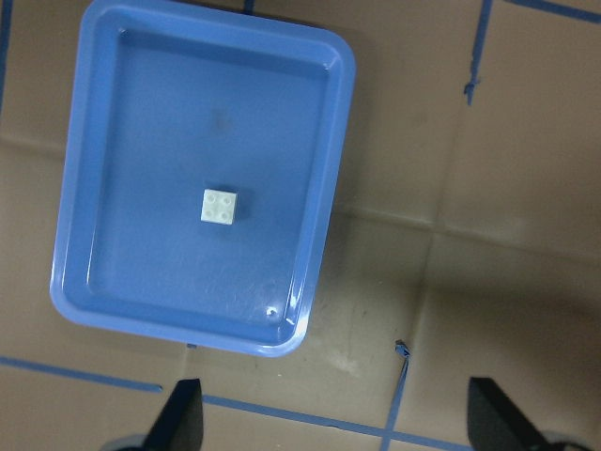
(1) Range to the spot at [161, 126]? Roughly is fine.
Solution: 452 mm
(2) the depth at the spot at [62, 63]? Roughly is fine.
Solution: 443 mm
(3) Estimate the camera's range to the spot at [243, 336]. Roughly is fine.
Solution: 452 mm
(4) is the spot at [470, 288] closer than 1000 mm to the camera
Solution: yes
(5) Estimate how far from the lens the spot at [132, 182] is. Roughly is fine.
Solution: 458 mm
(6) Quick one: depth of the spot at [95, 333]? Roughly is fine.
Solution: 479 mm
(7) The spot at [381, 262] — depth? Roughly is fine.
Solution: 475 mm
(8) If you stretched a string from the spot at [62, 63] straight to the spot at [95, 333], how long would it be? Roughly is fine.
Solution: 286 mm
